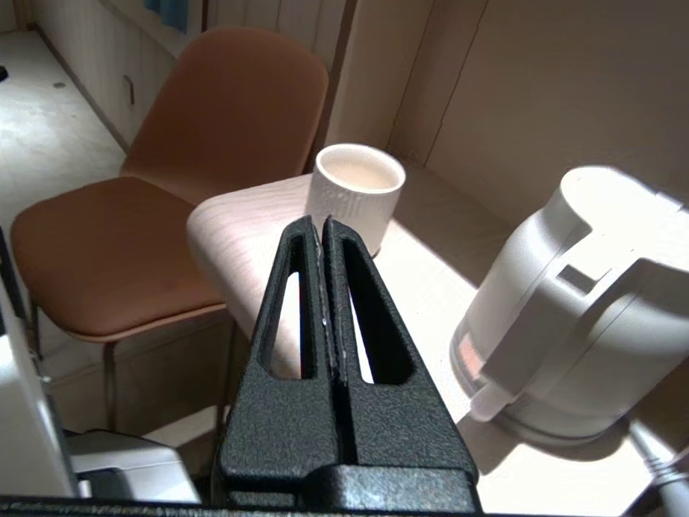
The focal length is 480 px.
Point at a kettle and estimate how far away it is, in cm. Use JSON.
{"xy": [587, 308], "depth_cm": 27.1}
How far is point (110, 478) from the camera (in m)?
0.830
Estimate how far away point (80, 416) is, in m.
1.215
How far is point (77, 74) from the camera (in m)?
2.742
